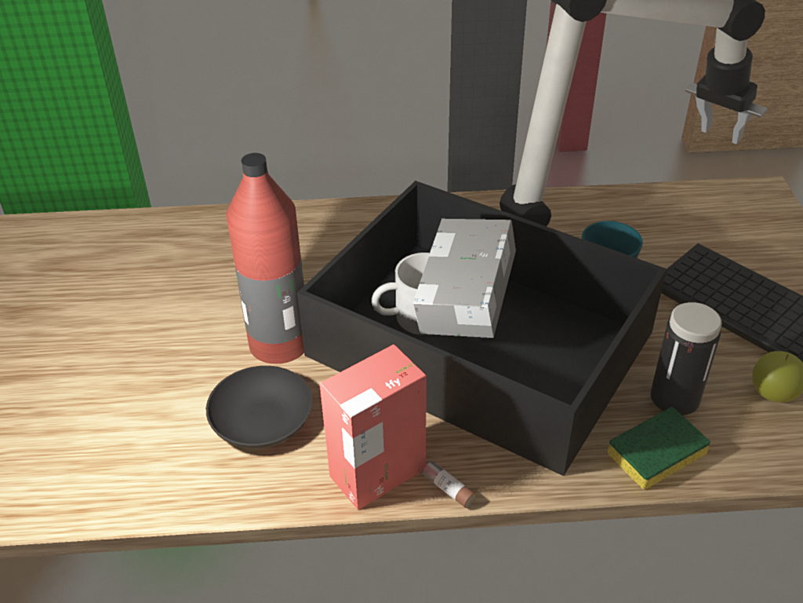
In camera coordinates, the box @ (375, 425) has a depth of 1.05 m.
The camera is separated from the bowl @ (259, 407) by 1.25 m.
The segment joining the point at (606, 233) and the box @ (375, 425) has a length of 0.55 m.
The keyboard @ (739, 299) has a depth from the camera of 1.38 m.
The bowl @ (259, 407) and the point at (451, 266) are 0.32 m apart.
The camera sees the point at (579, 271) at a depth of 1.35 m.
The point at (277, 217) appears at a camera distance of 1.16 m.
